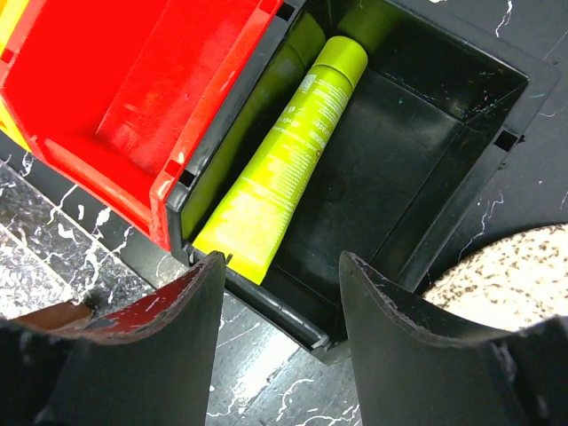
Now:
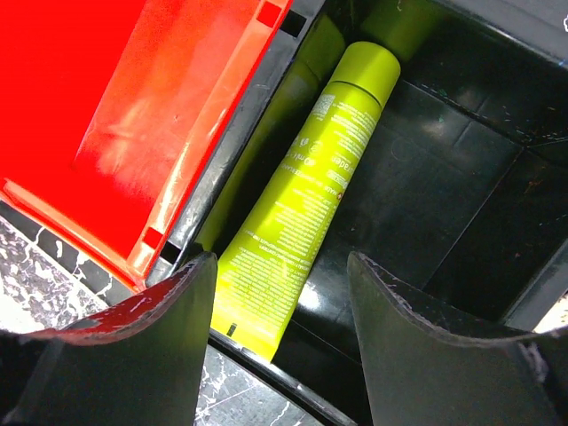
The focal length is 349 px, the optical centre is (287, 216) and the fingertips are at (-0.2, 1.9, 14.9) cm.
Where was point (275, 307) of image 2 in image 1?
[265, 240]
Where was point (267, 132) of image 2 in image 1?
[262, 102]
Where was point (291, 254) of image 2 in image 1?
[279, 196]
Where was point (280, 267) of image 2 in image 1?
[270, 207]
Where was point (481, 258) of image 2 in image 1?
[431, 211]
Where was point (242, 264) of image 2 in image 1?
[240, 204]
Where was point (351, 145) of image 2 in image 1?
[328, 113]
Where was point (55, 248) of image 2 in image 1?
[77, 212]
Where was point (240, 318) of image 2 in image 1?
[236, 248]
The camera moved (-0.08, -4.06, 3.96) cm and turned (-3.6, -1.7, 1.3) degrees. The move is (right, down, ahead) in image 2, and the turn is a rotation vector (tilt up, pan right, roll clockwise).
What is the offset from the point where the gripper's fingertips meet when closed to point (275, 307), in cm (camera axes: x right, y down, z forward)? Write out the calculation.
In image 1: (265, 240)
Lens distortion: small
Without the rotation = (265, 240) rotated by (3.6, 1.7, -1.3) degrees = (276, 218)
Shift in y = 218 - 307 = -89 px
Pixels from centre = 218 - 216 = 2 px
Depth = (focal length × move down - pixels from centre × move ahead) / shift = (349 × (-4.06) - 2 × 3.96) / (-89) = (-1416.94 - 7.92) / (-89) = -1424.86 / (-89) = 16.0 cm
Right of the camera = (x - centre x) × depth / focal length = (275 - 287) × 16.0 / 349 = -0.6 cm
Down from the camera = (y - centre y) × depth / focal length = (307 - 216) × 16.0 / 349 = 4.2 cm
Offset = (right, down, depth) - fingertips = (-0.6, 4.2, 16.0) - (-0.2, 1.9, 14.9) = (-0.4, 2.3, 1.1) cm
Between the fingers? no
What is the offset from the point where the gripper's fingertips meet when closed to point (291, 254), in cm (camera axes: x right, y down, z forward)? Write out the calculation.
In image 1: (279, 196)
Lens distortion: small
Without the rotation = (279, 196) rotated by (3.6, 1.7, -1.3) degrees = (289, 174)
Shift in y = 174 - 254 = -80 px
Pixels from centre = 174 - 216 = -42 px
Depth = (focal length × move down - pixels from centre × move ahead) / shift = (349 × (-4.06) - (-42) × 3.96) / (-80) = (-1416.94 - (-166.32)) / (-80) = -1250.62 / (-80) = 15.6 cm
Right of the camera = (x - centre x) × depth / focal length = (291 - 287) × 15.6 / 349 = 0.2 cm
Down from the camera = (y - centre y) × depth / focal length = (254 - 216) × 15.6 / 349 = 1.7 cm
Offset = (right, down, depth) - fingertips = (0.2, 1.7, 15.6) - (-0.2, 1.9, 14.9) = (0.4, -0.2, 0.7) cm
Between the fingers? maybe
